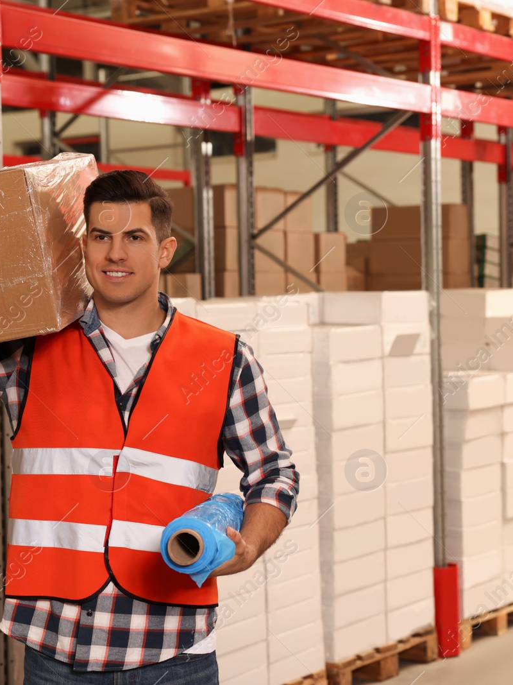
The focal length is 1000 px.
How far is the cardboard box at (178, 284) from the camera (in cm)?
710.2
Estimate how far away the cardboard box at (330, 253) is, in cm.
777.7
